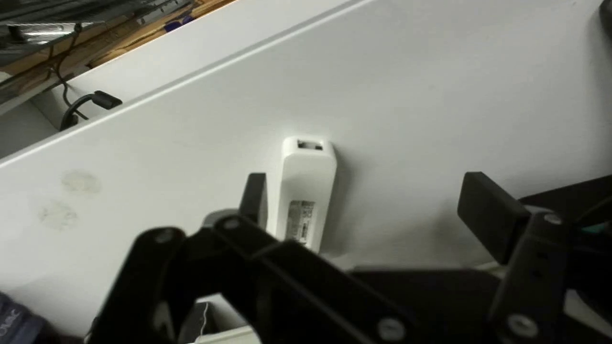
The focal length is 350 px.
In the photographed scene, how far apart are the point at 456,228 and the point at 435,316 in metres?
0.154

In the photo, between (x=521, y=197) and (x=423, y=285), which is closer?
(x=423, y=285)

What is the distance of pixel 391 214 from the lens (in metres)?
0.210

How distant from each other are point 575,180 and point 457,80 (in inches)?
4.17

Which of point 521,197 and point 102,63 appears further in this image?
point 102,63

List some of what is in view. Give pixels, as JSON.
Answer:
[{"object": "white cable", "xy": [308, 186]}]

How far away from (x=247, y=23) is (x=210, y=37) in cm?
5.3

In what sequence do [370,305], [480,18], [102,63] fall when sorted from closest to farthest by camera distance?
1. [370,305]
2. [480,18]
3. [102,63]

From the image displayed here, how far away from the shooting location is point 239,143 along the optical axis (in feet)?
0.594

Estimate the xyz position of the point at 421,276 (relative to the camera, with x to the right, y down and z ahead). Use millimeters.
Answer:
(29, 27, 91)

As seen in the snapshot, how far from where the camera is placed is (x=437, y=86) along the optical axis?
17.1 cm

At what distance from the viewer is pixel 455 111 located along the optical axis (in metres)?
0.178

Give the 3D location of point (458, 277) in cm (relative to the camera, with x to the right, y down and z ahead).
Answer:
(3.9, 2.7, 9.0)

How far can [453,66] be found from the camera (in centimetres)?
16.6

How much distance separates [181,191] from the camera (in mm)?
195

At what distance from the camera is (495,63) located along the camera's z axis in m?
0.166

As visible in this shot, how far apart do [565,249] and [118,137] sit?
187 millimetres

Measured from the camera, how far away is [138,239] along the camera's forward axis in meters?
0.105
